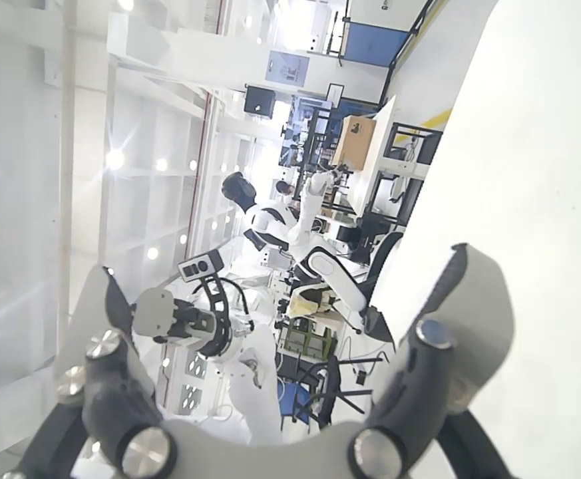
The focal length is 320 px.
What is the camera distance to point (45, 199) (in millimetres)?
3118

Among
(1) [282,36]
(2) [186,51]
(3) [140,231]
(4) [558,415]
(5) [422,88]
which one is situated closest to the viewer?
(4) [558,415]

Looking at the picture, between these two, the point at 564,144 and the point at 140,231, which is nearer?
the point at 564,144

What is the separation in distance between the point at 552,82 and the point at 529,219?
14.7 cm

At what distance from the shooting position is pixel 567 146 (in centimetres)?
28.3

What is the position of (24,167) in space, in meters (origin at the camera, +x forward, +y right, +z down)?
(2.845, -2.658, -0.717)

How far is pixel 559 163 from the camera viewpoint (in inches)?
11.31

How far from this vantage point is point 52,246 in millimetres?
3296

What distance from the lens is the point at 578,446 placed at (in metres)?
0.198

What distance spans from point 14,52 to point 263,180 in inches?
141.93

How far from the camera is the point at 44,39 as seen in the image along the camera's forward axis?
9.322ft

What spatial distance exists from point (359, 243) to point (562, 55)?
2.599 m

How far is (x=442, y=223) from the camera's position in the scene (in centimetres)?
48.4

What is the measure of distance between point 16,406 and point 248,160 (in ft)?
15.951

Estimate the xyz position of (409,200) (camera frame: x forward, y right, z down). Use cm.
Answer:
(210.2, 81.2, -25.9)

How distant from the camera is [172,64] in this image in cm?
378.6

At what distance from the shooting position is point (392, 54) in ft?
13.503

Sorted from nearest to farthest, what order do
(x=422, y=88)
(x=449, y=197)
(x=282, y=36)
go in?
(x=449, y=197), (x=422, y=88), (x=282, y=36)

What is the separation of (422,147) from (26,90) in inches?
141.70

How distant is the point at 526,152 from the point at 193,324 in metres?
0.447

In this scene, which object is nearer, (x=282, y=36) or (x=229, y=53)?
(x=229, y=53)

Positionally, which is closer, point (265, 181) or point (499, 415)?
point (499, 415)

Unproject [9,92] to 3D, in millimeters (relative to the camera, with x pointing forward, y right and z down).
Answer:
(2622, -2572, -1346)
